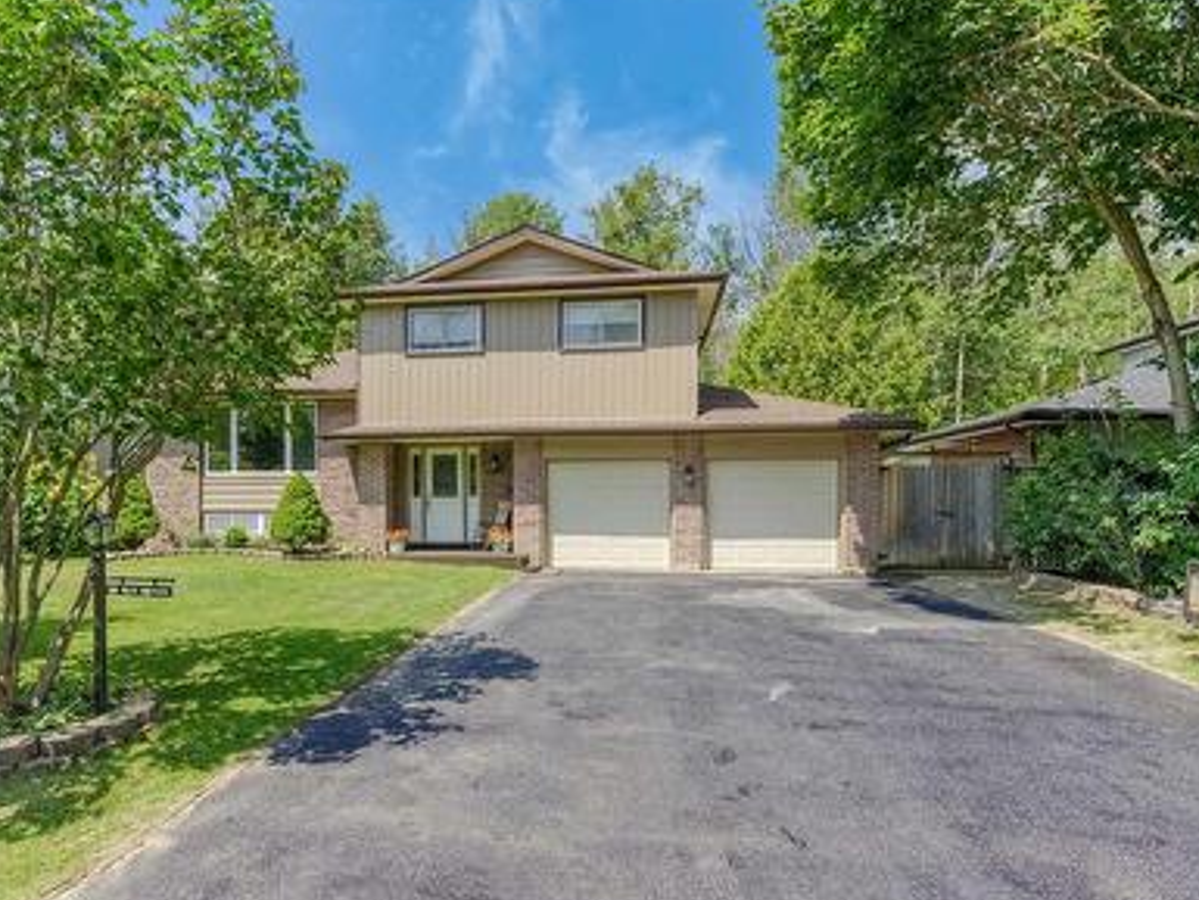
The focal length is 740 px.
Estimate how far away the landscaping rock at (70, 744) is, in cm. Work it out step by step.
Endpoints: (40, 752), (93, 734)
Real span ≈ 36.4 cm
Span in pixels = sqrt((93 - 40)^2 + (752 - 734)^2) = 56 px
Distance = focal length * real span / span in pixels = 740 * 36.4 / 56 = 481.0 cm
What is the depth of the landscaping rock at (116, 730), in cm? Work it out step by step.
Endpoints: (89, 730), (143, 723)
Real span ≈ 37.8 cm
Span in pixels = sqrt((143 - 89)^2 + (730 - 723)^2) = 54 px
Distance = focal length * real span / span in pixels = 740 * 37.8 / 54 = 518.0 cm
